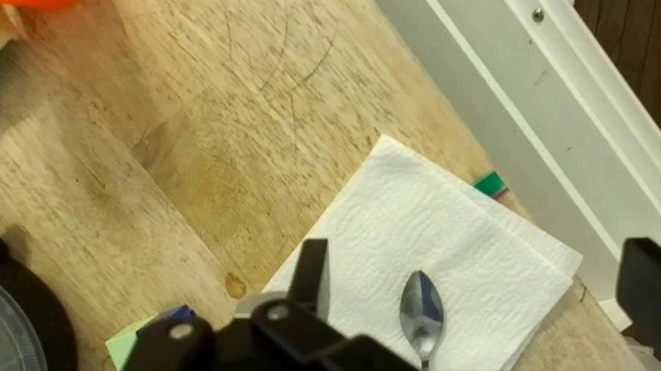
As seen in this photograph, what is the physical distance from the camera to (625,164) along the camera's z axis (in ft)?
1.340

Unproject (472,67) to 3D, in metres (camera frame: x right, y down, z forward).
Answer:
(0.105, -0.088, 0.393)

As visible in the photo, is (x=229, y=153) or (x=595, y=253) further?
(x=595, y=253)

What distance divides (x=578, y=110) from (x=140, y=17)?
32.1 centimetres

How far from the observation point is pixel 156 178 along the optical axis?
34.4cm

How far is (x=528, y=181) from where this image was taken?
0.404 metres

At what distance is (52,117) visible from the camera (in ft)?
1.153

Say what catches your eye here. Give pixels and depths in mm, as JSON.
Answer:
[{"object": "spoon", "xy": [422, 313], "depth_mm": 312}, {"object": "square paper napkin", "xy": [458, 236], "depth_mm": 315}, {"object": "worktop", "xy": [216, 75], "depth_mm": 334}]

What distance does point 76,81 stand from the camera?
0.347 meters

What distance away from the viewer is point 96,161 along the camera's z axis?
34.9 cm

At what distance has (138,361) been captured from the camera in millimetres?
101

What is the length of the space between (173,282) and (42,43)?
16.7cm

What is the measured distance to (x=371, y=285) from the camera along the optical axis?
1.073 ft

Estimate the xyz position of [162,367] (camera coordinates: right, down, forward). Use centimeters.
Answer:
(-3.0, 3.3, 9.9)

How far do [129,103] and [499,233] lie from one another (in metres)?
0.237

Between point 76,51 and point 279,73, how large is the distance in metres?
0.126

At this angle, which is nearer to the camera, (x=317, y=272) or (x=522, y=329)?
(x=317, y=272)

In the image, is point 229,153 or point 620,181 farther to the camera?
point 620,181
